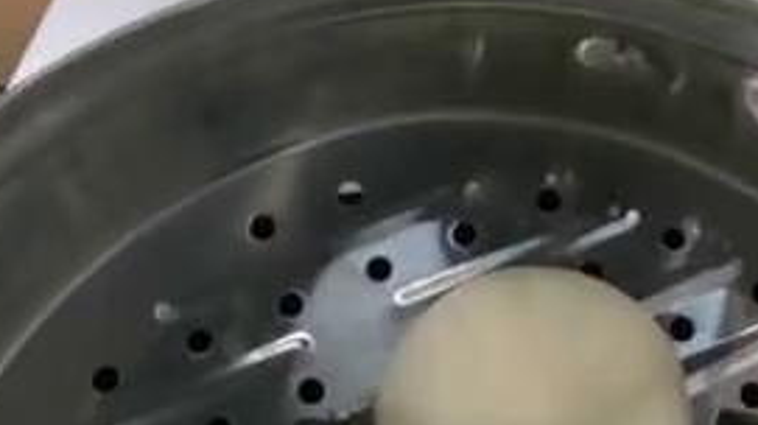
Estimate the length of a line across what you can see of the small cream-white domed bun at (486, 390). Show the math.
Physical span ≈ 7.0 cm
Edge pixels: (378, 390), (686, 390)
Apparent span = 686 - 378 = 308 px
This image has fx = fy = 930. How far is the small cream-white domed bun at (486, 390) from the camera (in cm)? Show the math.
Depth = focal length * physical span / apparent span = 930 * 7.0 / 308 = 21.1 cm
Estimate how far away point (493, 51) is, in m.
0.221
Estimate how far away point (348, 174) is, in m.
0.248
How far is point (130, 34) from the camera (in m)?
0.183
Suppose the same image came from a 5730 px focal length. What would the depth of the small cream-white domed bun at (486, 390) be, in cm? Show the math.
Depth = focal length * physical span / apparent span = 5730 * 7.0 / 308 = 130.2 cm
